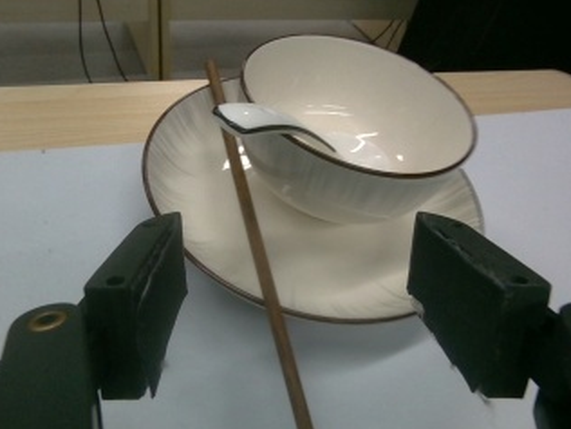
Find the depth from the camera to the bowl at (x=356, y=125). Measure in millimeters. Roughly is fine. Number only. 230
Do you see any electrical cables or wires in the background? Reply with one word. Yes
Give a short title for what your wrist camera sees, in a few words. Tableware between gripper fingers
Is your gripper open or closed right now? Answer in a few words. Open, fingers wide apart
